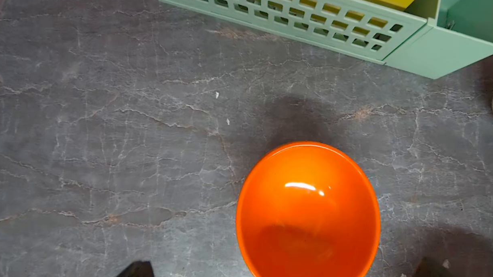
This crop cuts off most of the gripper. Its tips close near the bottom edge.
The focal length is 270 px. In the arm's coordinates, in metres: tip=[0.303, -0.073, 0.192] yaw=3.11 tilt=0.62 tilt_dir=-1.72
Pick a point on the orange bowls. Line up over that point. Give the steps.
Orange bowls: pixel (306, 226)
Where the gripper would land: (269, 205)
Error right in the image ~ 0.035 m
Error up in the image ~ -0.019 m
Image right, in the arm's axes = (cos(yaw), sin(yaw)) = (cos(3.11), sin(3.11)) = (-1.000, 0.032)
Image up, in the arm's axes = (-sin(yaw), cos(yaw)) = (-0.032, -1.000)
Move = error right * image right + error up * image up = 0.035 * (-1.000, 0.032) + (-0.019) * (-0.032, -1.000) = (-0.034, 0.020) m
New position = tip + move = (0.303, -0.073) + (-0.034, 0.020) = (0.269, -0.053) m
Length of the move = sqrt((-0.034)**2 + 0.020**2) = 0.039 m
Lined up before moving (within 0.02 m)? 0.039 >= 0.02, so no
